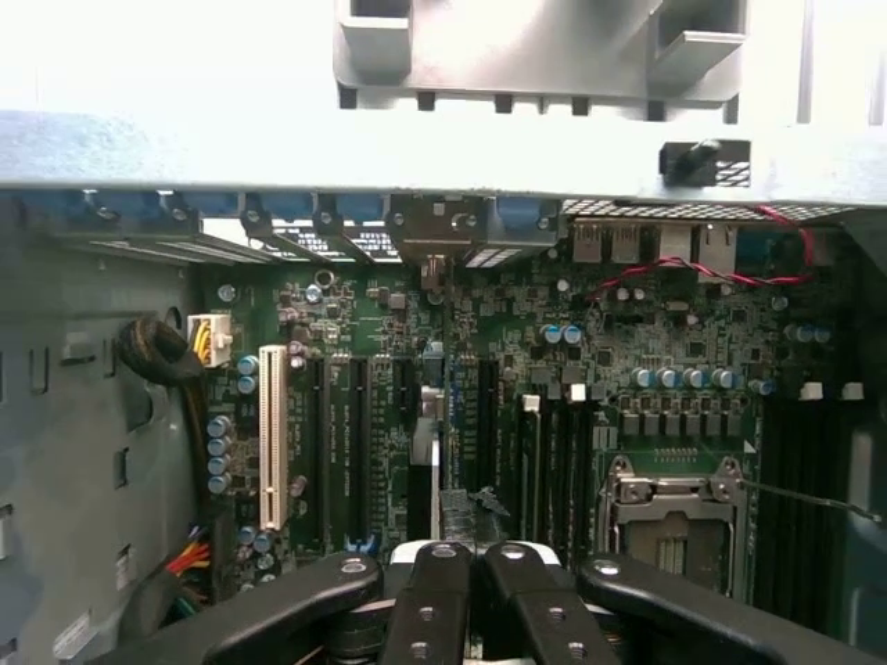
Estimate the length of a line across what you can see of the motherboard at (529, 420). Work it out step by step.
True size ~ 27.2 cm
Edges: (211, 415), (761, 425)
Size in the image = sqrt((761 - 211)**2 + (425 - 415)**2) = 550 px
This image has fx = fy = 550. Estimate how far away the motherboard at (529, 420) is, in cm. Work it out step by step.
Distance = focal length * true size / size in the image = 550 * 27.2 / 550 = 27.2 cm
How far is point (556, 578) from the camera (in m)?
0.101
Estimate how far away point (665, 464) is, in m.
0.271
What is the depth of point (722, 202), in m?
0.118
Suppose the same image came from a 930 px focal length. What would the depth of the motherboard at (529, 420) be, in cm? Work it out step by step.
Distance = focal length * true size / size in the image = 930 * 27.2 / 550 = 46.0 cm
